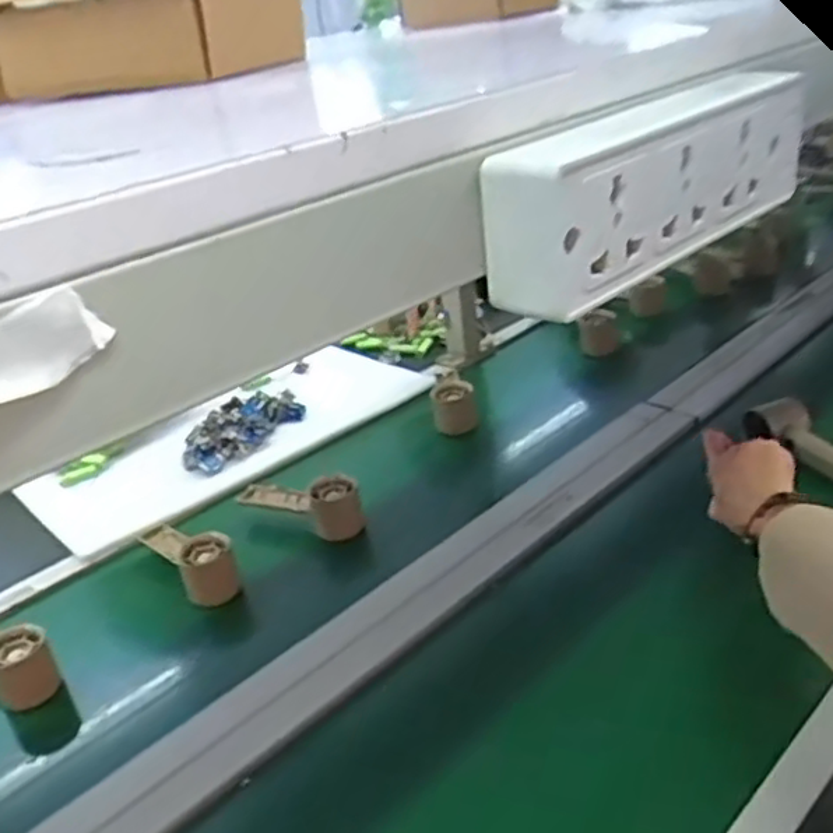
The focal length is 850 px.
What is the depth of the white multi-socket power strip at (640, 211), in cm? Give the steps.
Opposite edges: (485, 254), (800, 146)
Real span ≈ 11.8 cm
Span in pixels = √((800 - 485)² + (254 - 146)²) = 333 px
Distance = focal length · real span / span in pixels = 850 · 11.8 / 333 = 30.1 cm
